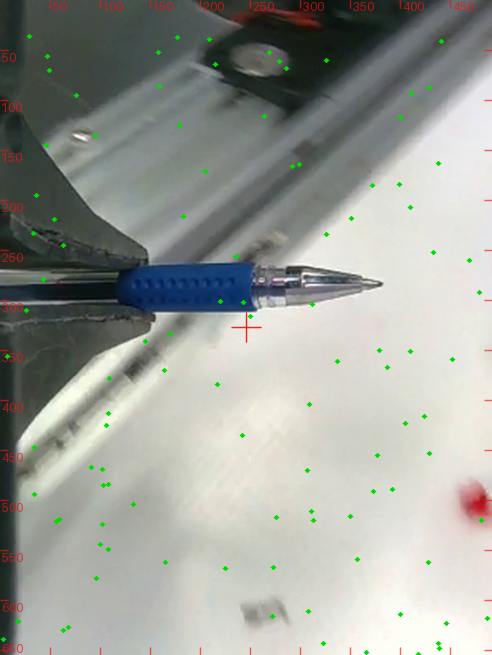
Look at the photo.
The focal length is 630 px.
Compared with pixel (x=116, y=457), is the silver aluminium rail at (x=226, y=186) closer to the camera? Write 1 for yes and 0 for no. 0
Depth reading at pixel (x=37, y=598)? approximately 16.8 centimetres
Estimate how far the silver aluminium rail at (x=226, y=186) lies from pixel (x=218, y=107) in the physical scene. approximately 6.4 centimetres
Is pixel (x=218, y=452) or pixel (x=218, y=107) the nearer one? pixel (x=218, y=452)
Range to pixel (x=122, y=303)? approximately 12.7 centimetres
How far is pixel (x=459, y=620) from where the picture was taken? approximately 17.0 centimetres
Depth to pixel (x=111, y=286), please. approximately 12.4 centimetres
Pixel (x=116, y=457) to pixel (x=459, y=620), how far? approximately 10.7 centimetres
